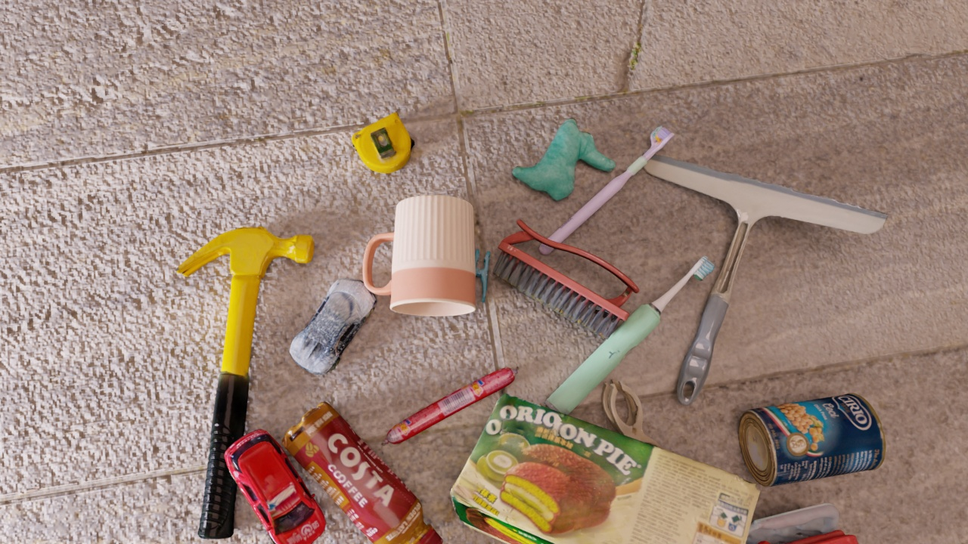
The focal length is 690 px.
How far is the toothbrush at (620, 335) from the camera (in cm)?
69.9
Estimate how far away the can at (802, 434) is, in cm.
67.6
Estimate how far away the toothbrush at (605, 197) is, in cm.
73.6
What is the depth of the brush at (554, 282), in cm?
70.1
